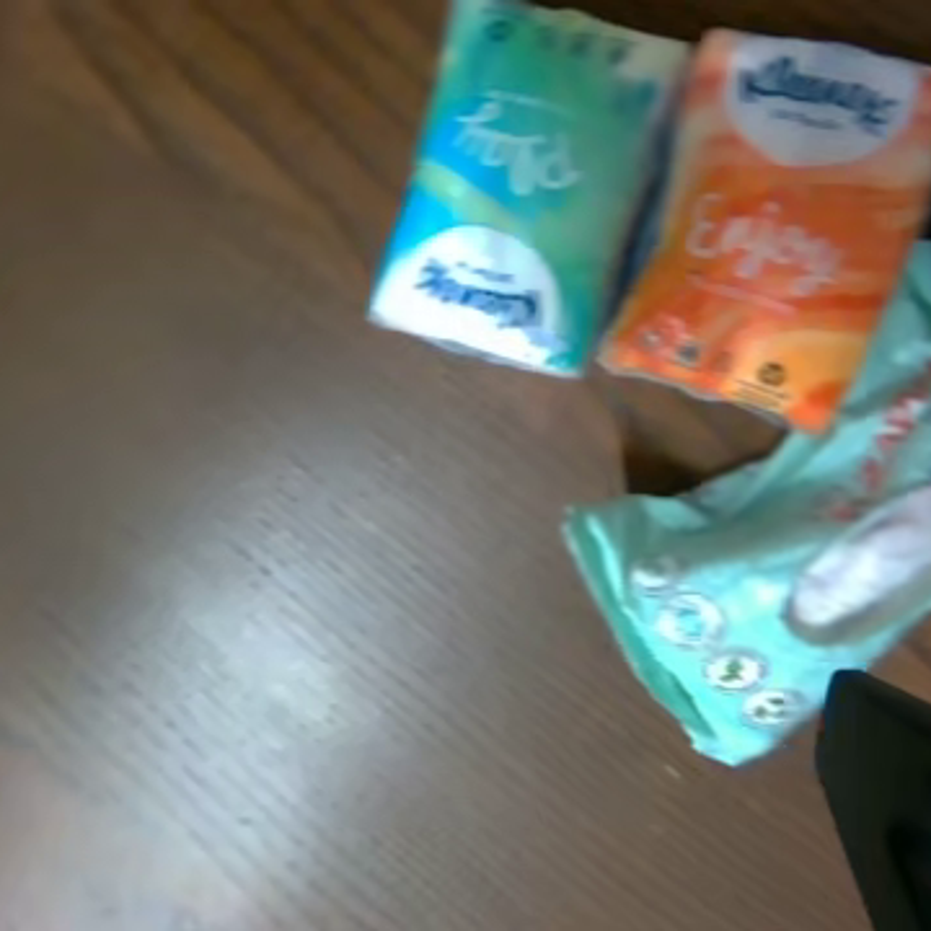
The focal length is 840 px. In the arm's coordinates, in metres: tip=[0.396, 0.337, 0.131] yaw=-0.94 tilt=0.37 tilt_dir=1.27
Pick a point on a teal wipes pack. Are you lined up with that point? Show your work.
Teal wipes pack: at (888, 541)
Going straight down, the gripper lands at: (479, 528)
Error right in the image ≈ 0.086 m
Error up in the image ≈ 0.009 m
Image right, in the arm's axes = (cos(yaw), sin(yaw)) = (cos(-0.94), sin(-0.94)) = (0.590, -0.808)
Image up, in the arm's axes = (-sin(yaw), cos(yaw)) = (0.808, 0.590)
Move = error right · image right + error up · image up = 0.086 · (0.590, -0.808) + 0.009 · (0.808, 0.590) = (0.058, -0.064) m
Target = tip + move = (0.396, 0.337) + (0.058, -0.064) = (0.454, 0.273) m
Length of the move = √(0.058² + (-0.064)²) = 0.086 m
Lined up (within 0.02 m)? 0.086 ≥ 0.02, so no
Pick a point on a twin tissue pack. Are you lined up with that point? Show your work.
Twin tissue pack: at (655, 221)
Going straight down, the gripper lands at: (479, 528)
Error right in the image ≈ 0.038 m
Error up in the image ≈ 0.075 m
Image right, in the arm's axes = (cos(yaw), sin(yaw)) = (cos(-0.94), sin(-0.94)) = (0.590, -0.808)
Image up, in the arm's axes = (-sin(yaw), cos(yaw)) = (0.808, 0.590)
Move = error right · image right + error up · image up = 0.038 · (0.590, -0.808) + 0.075 · (0.808, 0.590) = (0.083, 0.014) m
Target = tip + move = (0.396, 0.337) + (0.083, 0.014) = (0.479, 0.351) m
Length of the move = √(0.083² + 0.014²) = 0.084 m
Lined up (within 0.02 m)? 0.084 ≥ 0.02, so no
